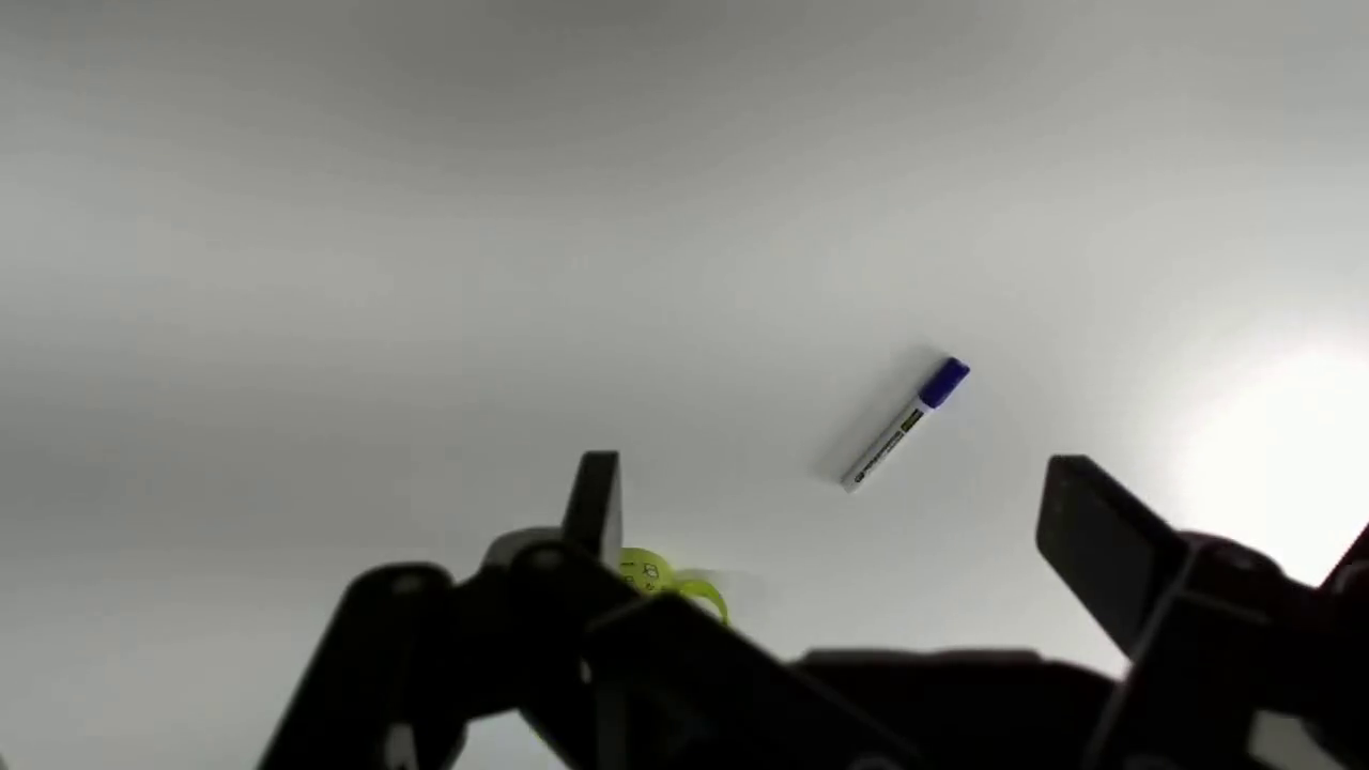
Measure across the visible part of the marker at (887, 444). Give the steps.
Real span ≈ 13.0 cm
Endpoints: (847, 490), (962, 361)
Span in pixels = sqrt((962 - 847)^2 + (490 - 361)^2) = 173 px
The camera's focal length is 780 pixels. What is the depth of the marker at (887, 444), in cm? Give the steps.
Depth = focal length * real span / span in pixels = 780 * 13.0 / 173 = 58.6 cm
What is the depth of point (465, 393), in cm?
53.4
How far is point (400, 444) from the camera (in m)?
0.55
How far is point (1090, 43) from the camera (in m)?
0.46
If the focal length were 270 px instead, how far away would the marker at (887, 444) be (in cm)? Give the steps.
Depth = focal length * real span / span in pixels = 270 * 13.0 / 173 = 20.3 cm
